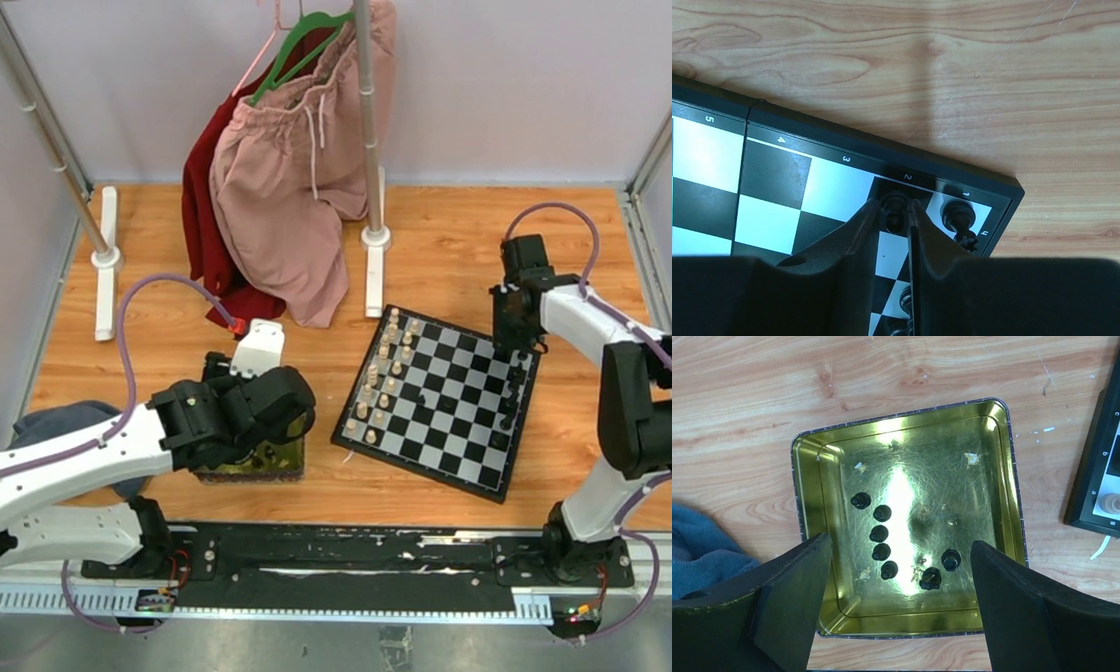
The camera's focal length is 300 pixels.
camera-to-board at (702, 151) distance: 0.147 metres
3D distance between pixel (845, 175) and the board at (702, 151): 0.069 metres
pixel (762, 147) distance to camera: 0.146 metres
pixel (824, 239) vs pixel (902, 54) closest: pixel (824, 239)
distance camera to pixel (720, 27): 0.138 metres
